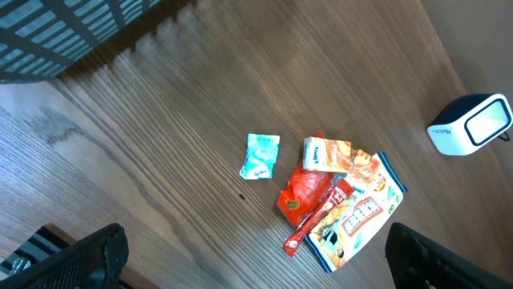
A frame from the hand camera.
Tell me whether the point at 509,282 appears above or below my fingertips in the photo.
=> Below
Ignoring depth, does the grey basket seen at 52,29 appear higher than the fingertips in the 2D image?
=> Yes
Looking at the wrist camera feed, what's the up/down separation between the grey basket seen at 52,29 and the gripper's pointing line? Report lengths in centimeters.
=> Up 6.5 cm
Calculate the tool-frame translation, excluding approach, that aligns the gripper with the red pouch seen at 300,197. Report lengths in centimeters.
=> Right 7.2 cm / down 19.4 cm
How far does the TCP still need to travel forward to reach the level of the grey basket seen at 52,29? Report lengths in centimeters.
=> 15.0 cm
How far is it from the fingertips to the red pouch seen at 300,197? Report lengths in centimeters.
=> 34.6 cm
